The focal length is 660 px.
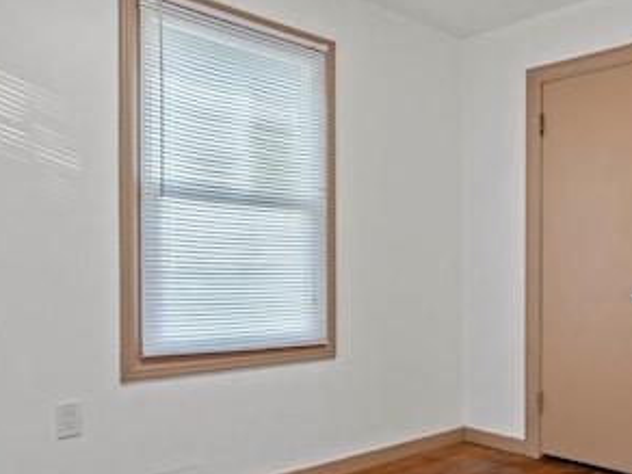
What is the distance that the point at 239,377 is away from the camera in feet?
9.91

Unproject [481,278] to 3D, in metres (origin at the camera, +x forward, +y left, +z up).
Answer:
(4.02, -1.05, -0.26)

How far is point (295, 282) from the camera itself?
3276 mm

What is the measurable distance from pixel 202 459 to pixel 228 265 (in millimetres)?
863

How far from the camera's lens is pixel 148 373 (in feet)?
8.97

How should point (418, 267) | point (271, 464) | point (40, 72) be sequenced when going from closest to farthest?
point (40, 72)
point (271, 464)
point (418, 267)

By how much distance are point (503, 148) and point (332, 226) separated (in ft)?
4.12

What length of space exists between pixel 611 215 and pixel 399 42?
154cm

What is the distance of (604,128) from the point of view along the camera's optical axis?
3.37 metres

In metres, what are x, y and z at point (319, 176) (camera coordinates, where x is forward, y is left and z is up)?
(3.39, -0.03, 0.30)

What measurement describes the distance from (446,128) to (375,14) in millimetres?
829

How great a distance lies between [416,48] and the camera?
3.91 metres

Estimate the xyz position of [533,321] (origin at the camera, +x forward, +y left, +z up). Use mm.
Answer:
(3674, -1273, -494)

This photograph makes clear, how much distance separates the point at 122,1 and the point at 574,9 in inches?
91.9

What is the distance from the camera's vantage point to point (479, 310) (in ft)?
13.2

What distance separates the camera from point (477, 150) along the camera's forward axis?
160 inches

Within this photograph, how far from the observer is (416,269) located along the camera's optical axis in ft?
12.6

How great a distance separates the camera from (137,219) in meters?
2.75

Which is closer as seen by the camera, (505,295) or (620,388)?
(620,388)

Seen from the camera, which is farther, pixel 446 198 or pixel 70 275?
pixel 446 198

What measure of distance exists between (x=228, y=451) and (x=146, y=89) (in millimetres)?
1595

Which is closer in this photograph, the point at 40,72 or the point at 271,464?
the point at 40,72

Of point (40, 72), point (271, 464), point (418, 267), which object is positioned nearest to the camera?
point (40, 72)
